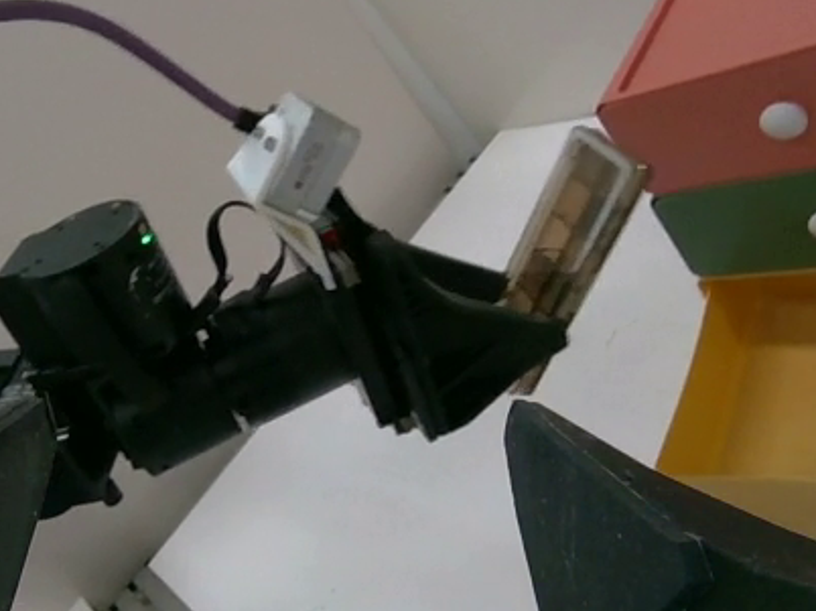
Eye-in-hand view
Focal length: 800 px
The gripper must shift which way to line up with the small white round knob @ (782, 120), left or right? right
How much more forward travel do the fingers need to be level with the small white round knob @ (782, 120)? Use inches. Digits only. 10.0
